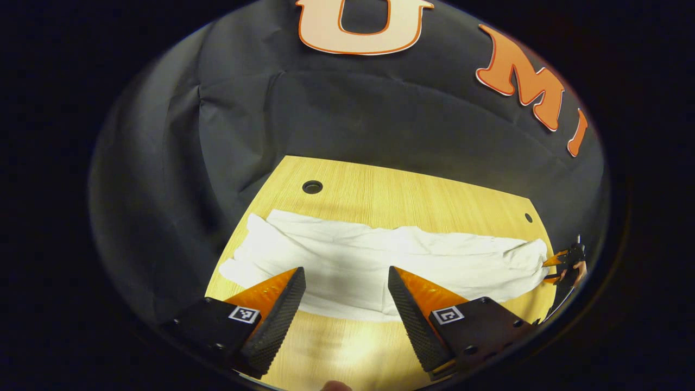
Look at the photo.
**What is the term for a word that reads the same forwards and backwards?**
A palindrome.

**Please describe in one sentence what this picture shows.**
A wide-angle view from a gripper shows a white cloth laid across a light wooden table, with a second gripper at the right and large orange letters on a dark backdrop behind.

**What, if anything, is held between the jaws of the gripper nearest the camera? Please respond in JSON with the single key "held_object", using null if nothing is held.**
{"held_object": null}

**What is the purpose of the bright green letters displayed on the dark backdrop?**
The letters are orange, not green; their purpose is not shown.

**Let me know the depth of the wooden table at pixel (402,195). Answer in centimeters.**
About 46.7 cm.

